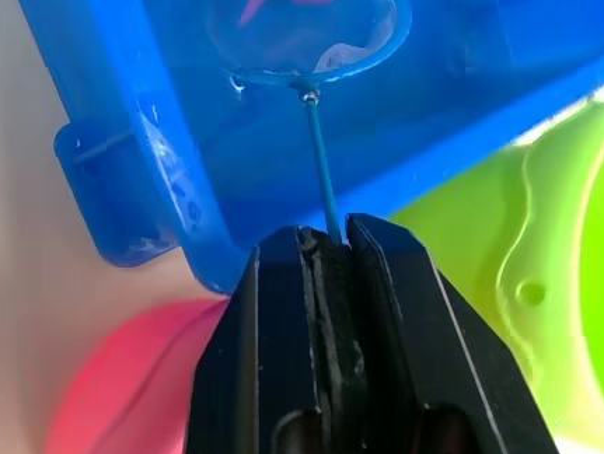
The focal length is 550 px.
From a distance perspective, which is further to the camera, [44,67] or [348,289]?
[44,67]

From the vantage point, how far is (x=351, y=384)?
0.062 m

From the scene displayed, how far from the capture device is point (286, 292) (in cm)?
6.8

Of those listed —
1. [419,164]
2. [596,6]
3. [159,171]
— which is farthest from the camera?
[596,6]

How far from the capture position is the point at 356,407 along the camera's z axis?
0.062 metres

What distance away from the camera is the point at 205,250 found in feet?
0.386

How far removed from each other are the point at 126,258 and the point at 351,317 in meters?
0.120

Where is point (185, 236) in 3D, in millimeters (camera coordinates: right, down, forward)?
(-25, 2, 116)

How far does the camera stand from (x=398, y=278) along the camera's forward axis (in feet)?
0.224

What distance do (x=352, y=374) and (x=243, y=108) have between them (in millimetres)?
138

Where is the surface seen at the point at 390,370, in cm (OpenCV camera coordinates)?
(1.0, 1.6, 6.1)

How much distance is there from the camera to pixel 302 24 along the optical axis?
0.638 feet

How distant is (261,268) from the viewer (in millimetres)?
72

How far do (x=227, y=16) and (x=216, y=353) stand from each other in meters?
0.151

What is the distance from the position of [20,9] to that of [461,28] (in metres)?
0.189

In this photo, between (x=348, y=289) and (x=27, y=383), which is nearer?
(x=348, y=289)

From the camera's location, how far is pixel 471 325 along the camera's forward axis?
6.4cm

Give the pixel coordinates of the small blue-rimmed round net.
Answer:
(311, 24)
